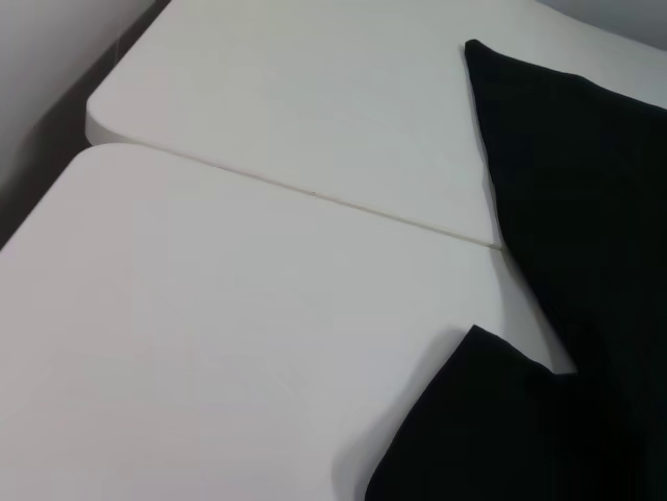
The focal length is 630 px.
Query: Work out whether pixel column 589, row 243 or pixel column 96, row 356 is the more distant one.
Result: It would be pixel column 589, row 243.
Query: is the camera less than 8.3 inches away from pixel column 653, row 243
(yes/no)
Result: no
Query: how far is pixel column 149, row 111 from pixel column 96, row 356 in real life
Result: Roughly 7.0 inches.
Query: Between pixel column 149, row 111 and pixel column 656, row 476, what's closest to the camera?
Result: I'd say pixel column 656, row 476.
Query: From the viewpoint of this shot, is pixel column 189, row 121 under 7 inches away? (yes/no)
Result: no
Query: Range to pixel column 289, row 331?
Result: Maybe 10.5 inches.
